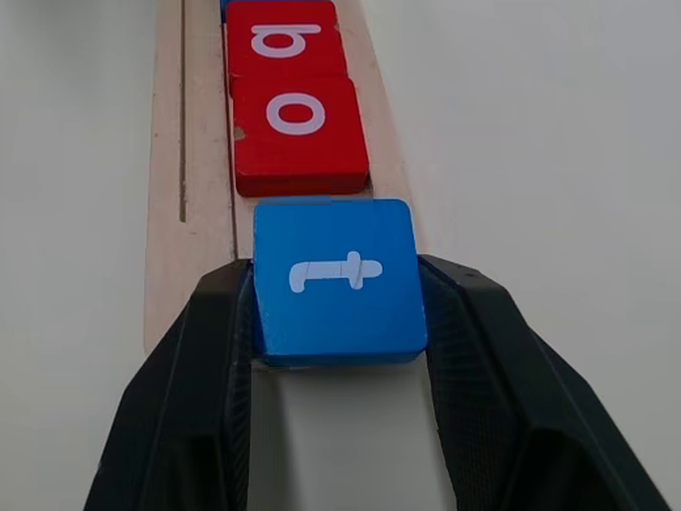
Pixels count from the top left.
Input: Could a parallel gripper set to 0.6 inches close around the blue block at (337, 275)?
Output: no
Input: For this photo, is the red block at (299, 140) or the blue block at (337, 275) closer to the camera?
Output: the blue block
